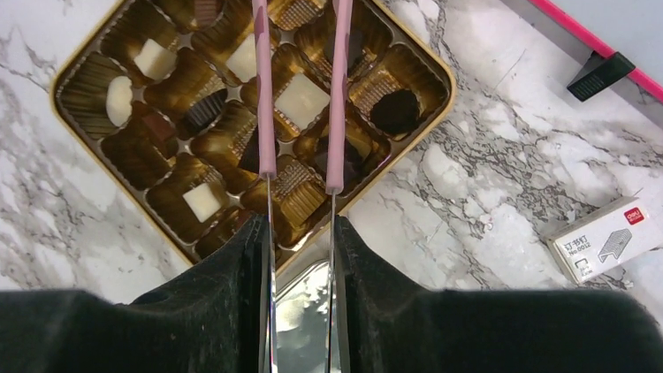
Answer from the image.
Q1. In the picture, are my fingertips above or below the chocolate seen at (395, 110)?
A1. below

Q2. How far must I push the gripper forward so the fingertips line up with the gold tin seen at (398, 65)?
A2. about 110 mm

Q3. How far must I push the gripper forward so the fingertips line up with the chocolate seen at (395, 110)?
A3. about 91 mm

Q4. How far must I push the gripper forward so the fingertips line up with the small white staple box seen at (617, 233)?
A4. about 37 mm

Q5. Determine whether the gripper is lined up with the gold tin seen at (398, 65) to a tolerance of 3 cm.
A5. no

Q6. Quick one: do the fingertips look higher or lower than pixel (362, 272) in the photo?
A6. higher

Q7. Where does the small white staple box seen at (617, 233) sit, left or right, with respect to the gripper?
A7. right

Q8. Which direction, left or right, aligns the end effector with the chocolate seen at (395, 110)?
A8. right

